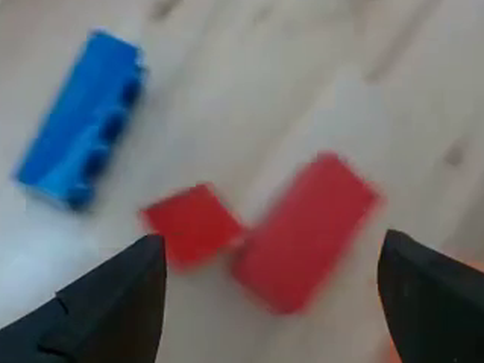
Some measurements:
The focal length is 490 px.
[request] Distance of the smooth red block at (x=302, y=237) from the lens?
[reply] 18.9 cm.
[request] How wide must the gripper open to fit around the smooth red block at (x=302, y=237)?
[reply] 3.3 cm.
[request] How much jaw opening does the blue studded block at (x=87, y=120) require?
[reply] 2.7 cm.
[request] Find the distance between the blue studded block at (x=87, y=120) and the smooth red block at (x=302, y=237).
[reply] 9.1 cm.
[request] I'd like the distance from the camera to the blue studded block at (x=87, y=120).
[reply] 17.6 cm.
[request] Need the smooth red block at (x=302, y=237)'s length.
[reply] 6.2 cm.
